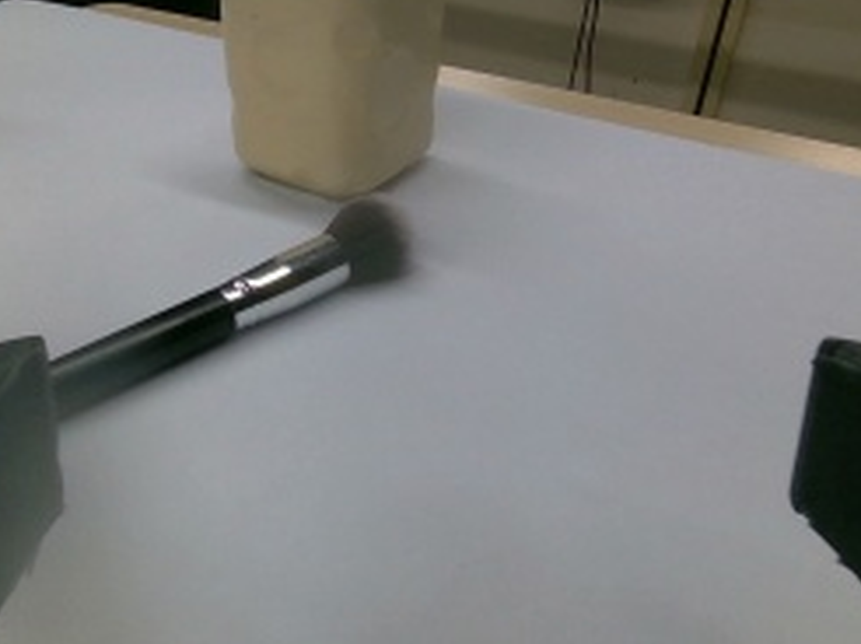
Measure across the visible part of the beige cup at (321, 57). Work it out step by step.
Physical size ≈ 9.5 cm
Edges: (225, 57), (435, 57)
Size in the image = 435 - 225 = 210 px
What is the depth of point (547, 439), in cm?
23.0
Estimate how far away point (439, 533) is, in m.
0.201
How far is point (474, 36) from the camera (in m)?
1.584
